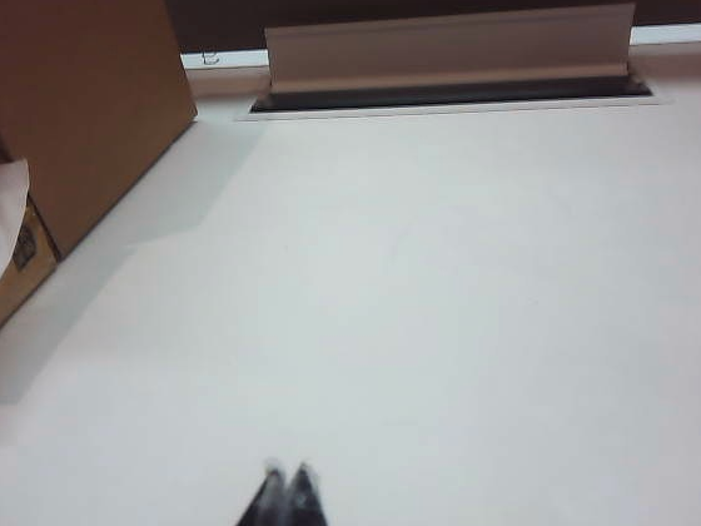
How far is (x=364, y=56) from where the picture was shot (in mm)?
608

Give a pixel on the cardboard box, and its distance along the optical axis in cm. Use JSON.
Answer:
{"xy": [64, 80], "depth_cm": 37.5}

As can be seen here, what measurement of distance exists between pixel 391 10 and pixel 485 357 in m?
0.459

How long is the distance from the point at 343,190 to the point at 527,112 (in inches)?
7.84

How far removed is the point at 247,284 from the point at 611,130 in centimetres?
32.2

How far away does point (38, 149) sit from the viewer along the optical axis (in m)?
0.354

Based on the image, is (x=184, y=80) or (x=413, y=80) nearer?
(x=184, y=80)

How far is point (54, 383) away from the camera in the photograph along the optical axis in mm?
292

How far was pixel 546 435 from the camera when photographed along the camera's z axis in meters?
0.243

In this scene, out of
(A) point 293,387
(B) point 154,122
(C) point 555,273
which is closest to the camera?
(A) point 293,387

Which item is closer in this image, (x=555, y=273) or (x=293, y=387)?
(x=293, y=387)

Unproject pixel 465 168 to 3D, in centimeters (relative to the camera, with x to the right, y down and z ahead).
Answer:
(8.8, -7.2, 43.5)

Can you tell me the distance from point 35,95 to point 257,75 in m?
0.339

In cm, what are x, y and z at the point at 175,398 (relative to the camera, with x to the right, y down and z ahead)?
(-8.5, 6.6, 27.7)

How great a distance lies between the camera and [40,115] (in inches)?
13.99

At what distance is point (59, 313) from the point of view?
1.108 feet

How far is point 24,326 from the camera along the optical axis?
332 mm

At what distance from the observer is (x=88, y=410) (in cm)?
27.6
